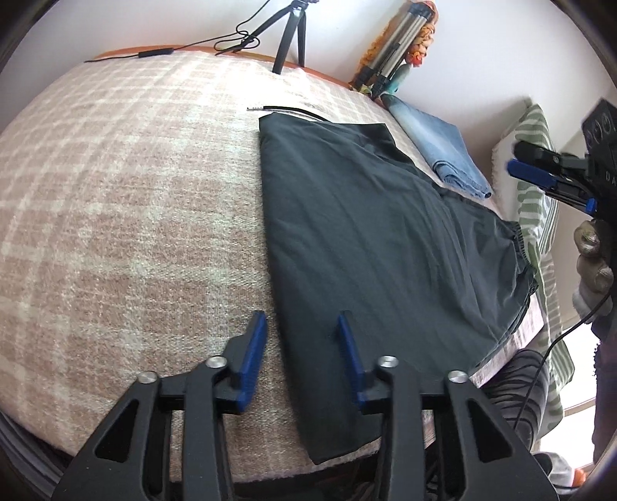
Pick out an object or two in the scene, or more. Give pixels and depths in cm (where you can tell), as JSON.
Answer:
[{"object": "checked bed cover", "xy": [135, 193], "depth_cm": 13.5}, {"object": "green-striped pillow", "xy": [540, 216]}, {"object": "black cord", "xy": [281, 107]}]

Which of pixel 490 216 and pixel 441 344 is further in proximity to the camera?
pixel 490 216

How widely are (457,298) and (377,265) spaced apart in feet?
0.306

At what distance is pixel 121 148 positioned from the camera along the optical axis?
144 mm

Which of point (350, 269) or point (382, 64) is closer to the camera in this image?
point (350, 269)

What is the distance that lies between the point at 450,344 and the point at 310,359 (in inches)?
4.96

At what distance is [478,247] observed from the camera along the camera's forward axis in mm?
261

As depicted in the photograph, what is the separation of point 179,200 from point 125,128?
0.389 ft

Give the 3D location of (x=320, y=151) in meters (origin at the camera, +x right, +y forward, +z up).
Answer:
(0.014, 0.205, 0.096)

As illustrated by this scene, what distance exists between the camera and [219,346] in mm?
117

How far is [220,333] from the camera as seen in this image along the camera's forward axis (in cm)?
12.0

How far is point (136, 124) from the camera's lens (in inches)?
6.35

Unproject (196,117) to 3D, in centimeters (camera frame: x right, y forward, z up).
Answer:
(-11.0, 19.5, 14.0)

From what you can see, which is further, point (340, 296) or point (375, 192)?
point (375, 192)

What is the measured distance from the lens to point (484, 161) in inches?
25.76

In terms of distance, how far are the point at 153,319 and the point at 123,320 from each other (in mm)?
19

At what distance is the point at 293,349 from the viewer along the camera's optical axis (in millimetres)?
122

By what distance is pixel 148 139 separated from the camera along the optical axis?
15.9cm
